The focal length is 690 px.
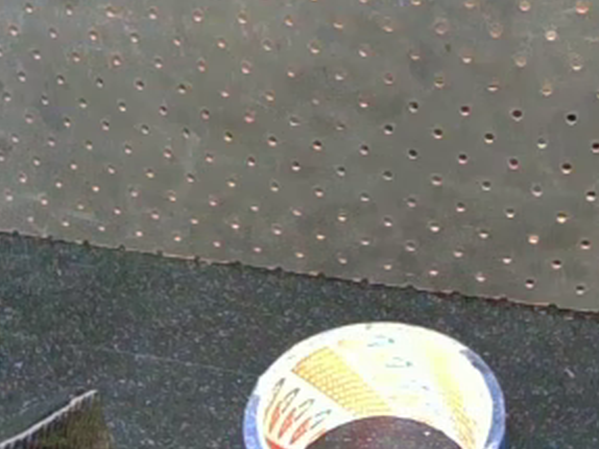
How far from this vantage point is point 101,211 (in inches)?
17.38

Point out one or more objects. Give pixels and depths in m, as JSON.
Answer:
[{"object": "tape roll", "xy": [378, 435], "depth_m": 0.296}]

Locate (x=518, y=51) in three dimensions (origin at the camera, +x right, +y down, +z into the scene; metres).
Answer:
(0.103, -0.082, 0.306)

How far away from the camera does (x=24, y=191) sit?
0.459 metres

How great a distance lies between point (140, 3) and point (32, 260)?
174 mm

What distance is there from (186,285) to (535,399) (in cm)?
20.4

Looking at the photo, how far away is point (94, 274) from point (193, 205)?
0.071 metres

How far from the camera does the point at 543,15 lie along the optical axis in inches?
11.64

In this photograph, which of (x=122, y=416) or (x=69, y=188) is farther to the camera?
(x=69, y=188)

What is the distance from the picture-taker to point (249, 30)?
0.357 m

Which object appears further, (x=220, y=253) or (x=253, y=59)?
(x=220, y=253)

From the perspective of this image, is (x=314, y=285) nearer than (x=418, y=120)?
No

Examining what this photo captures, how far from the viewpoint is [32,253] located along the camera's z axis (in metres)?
0.454

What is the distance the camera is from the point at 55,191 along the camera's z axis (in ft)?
1.473

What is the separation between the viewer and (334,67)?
0.346 m

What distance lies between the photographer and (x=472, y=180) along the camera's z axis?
13.37 inches

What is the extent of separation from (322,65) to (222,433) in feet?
0.592

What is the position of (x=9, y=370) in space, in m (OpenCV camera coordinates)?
(-0.137, 0.070, 0.365)
